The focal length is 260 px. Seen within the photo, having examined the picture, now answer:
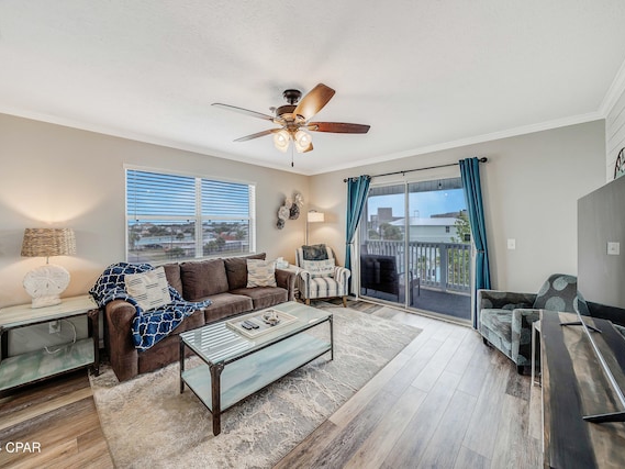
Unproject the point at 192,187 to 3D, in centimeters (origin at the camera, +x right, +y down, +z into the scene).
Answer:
(-177, -70, 388)

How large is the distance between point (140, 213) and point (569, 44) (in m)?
4.35

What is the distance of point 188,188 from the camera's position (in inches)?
151

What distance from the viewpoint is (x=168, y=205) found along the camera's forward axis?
11.9 ft

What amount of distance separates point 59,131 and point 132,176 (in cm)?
76

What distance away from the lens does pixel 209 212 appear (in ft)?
13.3

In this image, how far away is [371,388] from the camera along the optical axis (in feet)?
7.35

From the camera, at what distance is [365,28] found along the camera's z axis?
1.53 metres

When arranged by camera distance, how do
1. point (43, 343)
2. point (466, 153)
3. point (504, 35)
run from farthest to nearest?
point (466, 153)
point (43, 343)
point (504, 35)

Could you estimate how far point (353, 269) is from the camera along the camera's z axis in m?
4.79

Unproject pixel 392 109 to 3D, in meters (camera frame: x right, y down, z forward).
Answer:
(0.80, -1.24, 2.59)

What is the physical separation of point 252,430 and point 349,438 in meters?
0.67

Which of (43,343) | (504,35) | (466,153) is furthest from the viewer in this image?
(466,153)

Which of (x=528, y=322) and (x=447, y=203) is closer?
(x=528, y=322)

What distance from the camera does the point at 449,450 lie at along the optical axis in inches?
64.0

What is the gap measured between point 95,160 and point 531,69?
4266 millimetres

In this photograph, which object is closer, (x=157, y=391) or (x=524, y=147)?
(x=157, y=391)

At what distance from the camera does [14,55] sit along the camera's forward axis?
5.82ft

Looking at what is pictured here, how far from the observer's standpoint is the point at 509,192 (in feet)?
10.6

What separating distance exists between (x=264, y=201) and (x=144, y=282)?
2381 millimetres

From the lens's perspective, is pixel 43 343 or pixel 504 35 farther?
pixel 43 343

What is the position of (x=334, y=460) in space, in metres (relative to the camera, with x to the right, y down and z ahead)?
(0.13, 1.35, 1.56)

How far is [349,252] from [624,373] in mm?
3831
